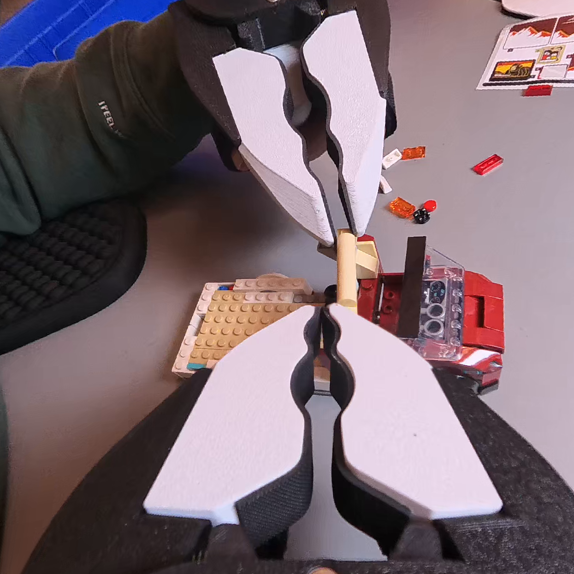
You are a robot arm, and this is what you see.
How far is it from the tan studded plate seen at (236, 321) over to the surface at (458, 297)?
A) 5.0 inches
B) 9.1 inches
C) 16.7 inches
A)

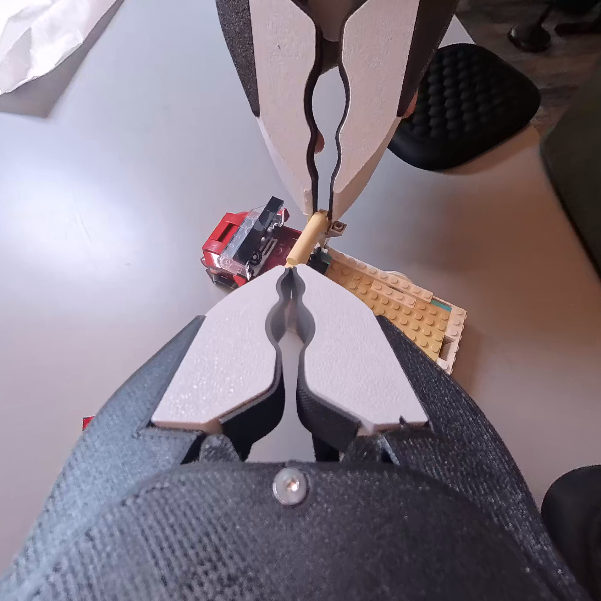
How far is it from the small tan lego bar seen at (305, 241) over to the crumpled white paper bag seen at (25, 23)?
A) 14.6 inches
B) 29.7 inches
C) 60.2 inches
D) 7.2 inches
A)

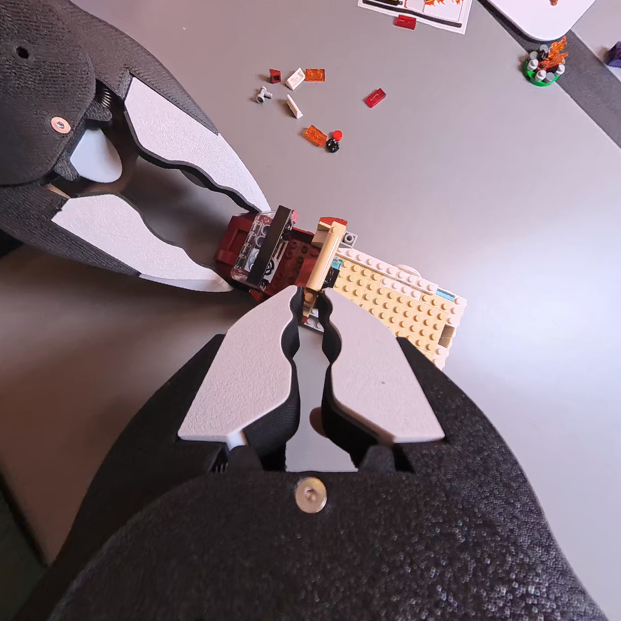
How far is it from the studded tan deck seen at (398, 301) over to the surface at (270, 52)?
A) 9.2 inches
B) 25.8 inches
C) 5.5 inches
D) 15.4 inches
A)

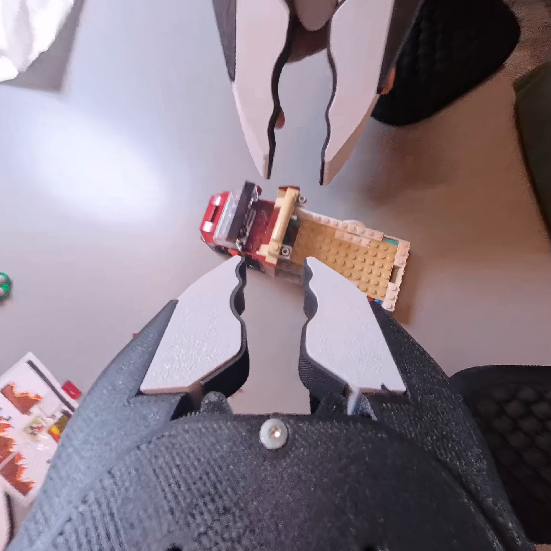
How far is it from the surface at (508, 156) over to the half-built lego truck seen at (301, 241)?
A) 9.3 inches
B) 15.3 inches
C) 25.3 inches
A)

